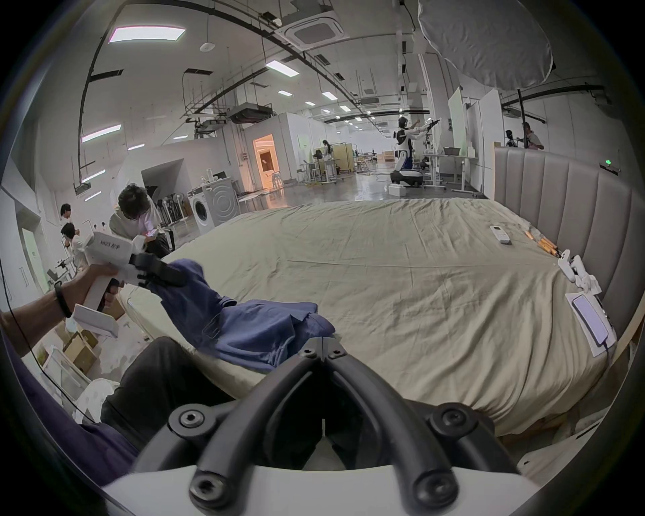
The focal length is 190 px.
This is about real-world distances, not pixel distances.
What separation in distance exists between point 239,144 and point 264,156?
1.26 meters

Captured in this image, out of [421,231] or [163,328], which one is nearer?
[163,328]

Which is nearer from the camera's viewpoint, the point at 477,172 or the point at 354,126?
the point at 477,172

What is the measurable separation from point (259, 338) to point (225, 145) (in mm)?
8844

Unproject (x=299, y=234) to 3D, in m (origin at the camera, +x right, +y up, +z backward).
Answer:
(-0.100, 0.100, -0.803)

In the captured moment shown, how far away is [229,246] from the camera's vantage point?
839 millimetres

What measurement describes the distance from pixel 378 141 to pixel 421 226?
7.07 metres

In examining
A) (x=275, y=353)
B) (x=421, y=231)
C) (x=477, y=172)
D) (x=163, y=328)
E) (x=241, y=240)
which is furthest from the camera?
(x=477, y=172)

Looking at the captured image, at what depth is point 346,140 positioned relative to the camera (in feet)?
21.34

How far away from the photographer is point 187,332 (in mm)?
309

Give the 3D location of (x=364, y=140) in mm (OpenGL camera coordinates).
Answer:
(1595, 4466, -6257)

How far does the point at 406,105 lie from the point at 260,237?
303.60 inches

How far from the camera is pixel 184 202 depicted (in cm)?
584.5

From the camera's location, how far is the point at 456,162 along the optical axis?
3.63 m

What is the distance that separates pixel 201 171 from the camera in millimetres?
5999

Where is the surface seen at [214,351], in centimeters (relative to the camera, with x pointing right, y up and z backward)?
(-21.6, -18.8, -31.4)

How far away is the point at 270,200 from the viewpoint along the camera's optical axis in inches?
203.37

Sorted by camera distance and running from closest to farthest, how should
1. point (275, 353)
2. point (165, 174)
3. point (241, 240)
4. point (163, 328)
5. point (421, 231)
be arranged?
point (275, 353)
point (163, 328)
point (421, 231)
point (241, 240)
point (165, 174)

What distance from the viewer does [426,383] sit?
216 millimetres

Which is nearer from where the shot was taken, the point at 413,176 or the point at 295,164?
the point at 413,176

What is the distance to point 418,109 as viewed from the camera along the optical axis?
494.7 cm

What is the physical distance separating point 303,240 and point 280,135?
7472 millimetres

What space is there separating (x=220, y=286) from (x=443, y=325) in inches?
23.30
